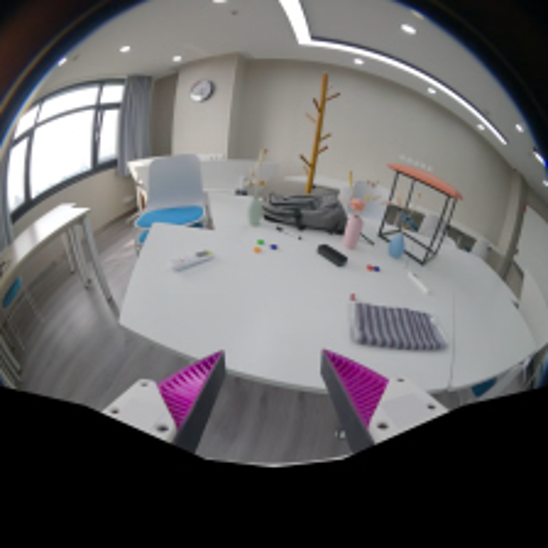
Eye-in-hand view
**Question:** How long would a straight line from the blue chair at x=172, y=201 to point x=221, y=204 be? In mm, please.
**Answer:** It's about 389mm.

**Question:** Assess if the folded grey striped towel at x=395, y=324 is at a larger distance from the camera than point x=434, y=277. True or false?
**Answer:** false

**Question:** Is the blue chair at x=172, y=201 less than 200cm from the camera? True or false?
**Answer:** true

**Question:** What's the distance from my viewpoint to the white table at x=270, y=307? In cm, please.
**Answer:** About 59.0cm.

